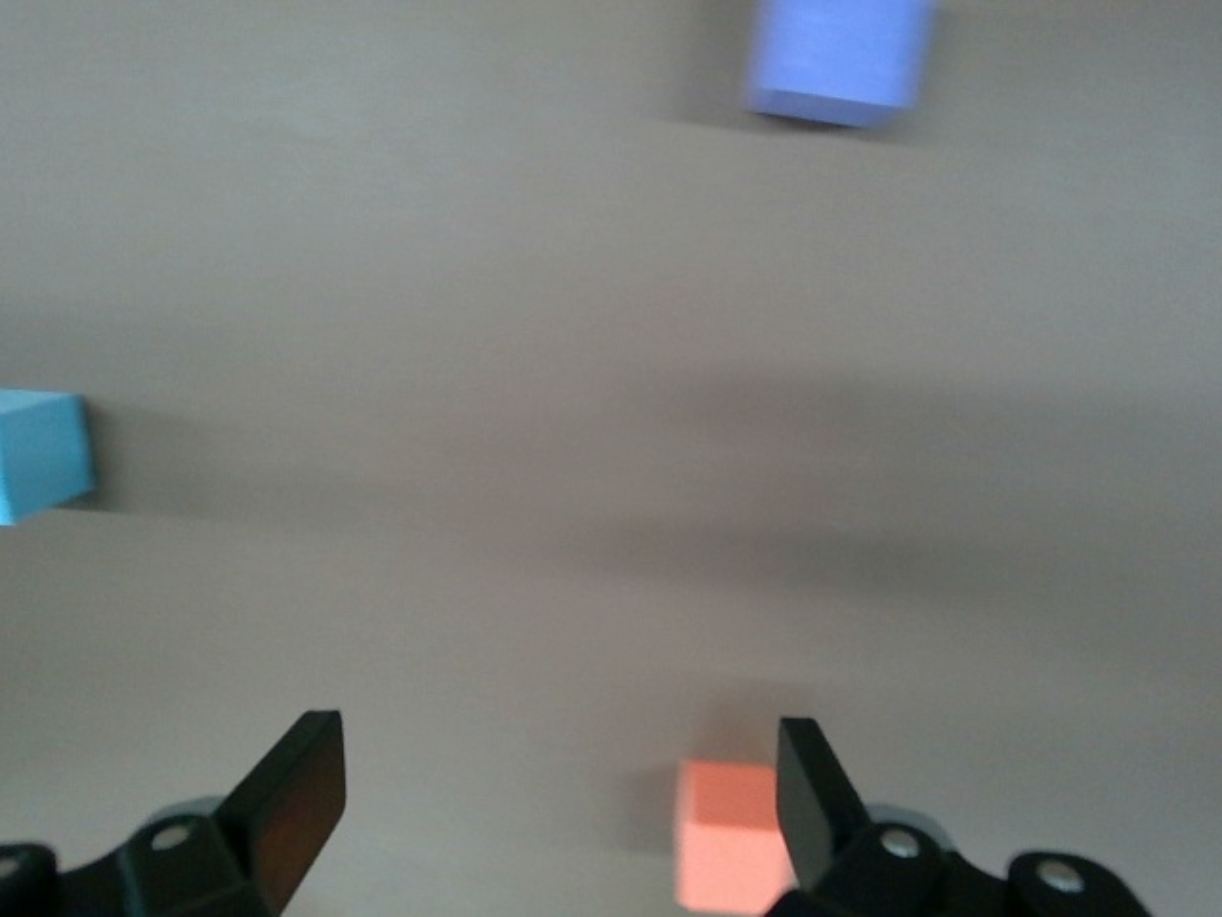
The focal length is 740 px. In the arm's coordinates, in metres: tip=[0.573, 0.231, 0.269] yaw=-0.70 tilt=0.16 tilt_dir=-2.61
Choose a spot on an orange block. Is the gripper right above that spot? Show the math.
Orange block: at (732, 858)
Where the gripper would land: (616, 440)
Gap right in the picture ≈ 0.068 m
Gap up in the picture ≈ -0.245 m
Picture right, in the arm's axes = (cos(yaw), sin(yaw)) = (cos(-0.70), sin(-0.70)) = (0.765, -0.644)
Picture up, in the arm's axes = (-sin(yaw), cos(yaw)) = (0.644, 0.765)
Move = gap right × picture right + gap up × picture up = 0.068 × (0.765, -0.644) + (-0.245) × (0.644, 0.765) = (-0.106, -0.231) m
New position = tip + move = (0.573, 0.231) + (-0.106, -0.231) = (0.467, 0.000) m
Distance to move = √((-0.106)² + (-0.231)²) = 0.254 m
Lined up (within 0.02 m)? 0.254 ≥ 0.02, so no
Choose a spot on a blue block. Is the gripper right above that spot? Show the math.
Blue block: at (44, 438)
Where the gripper would land: (616, 440)
Gap right in the picture ≈ -0.317 m
Gap up in the picture ≈ 0.010 m
Picture right, in the arm's axes = (cos(yaw), sin(yaw)) = (cos(-0.70), sin(-0.70)) = (0.765, -0.644)
Picture up, in the arm's axes = (-sin(yaw), cos(yaw)) = (0.644, 0.765)
Move = gap right × picture right + gap up × picture up = -0.317 × (0.765, -0.644) + 0.010 × (0.644, 0.765) = (-0.236, 0.212) m
New position = tip + move = (0.573, 0.231) + (-0.236, 0.212) = (0.337, 0.443) m
Distance to move = √((-0.236)² + 0.212²) = 0.317 m
Lined up (within 0.02 m)? 0.317 ≥ 0.02, so no
